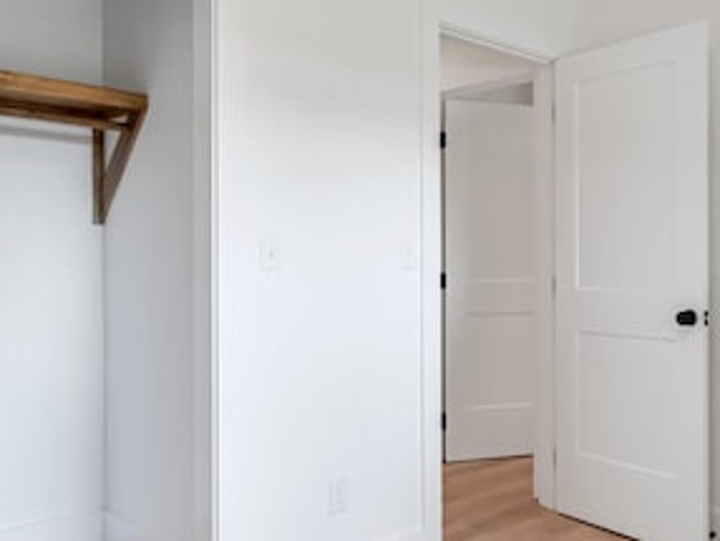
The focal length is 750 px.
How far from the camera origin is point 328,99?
103 inches

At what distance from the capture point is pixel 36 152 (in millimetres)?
3158

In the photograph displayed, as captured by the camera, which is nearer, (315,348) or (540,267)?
(315,348)

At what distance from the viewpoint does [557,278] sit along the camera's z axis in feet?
10.9

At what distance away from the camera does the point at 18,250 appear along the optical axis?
312cm

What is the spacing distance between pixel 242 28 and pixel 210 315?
0.87 meters

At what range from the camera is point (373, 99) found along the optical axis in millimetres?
2728

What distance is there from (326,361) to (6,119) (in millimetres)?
1519

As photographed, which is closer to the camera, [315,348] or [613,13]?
[315,348]

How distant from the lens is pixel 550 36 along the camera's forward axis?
3.34 meters

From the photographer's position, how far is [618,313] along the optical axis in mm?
3000

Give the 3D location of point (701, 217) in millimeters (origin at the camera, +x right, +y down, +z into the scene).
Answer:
(1302, -204, 2700)

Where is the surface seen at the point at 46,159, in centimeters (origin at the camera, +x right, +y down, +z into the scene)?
(-116, -41, 318)

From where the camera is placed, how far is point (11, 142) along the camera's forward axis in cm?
311

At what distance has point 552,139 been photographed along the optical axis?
3.37 m

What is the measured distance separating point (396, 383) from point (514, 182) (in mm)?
2129

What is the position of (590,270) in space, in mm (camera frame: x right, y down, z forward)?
(1007, 0, 3150)

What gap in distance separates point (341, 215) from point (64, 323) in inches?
50.3

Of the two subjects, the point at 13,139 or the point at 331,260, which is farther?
the point at 13,139

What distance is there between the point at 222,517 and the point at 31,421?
1.15 m

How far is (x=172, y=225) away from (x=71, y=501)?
125cm
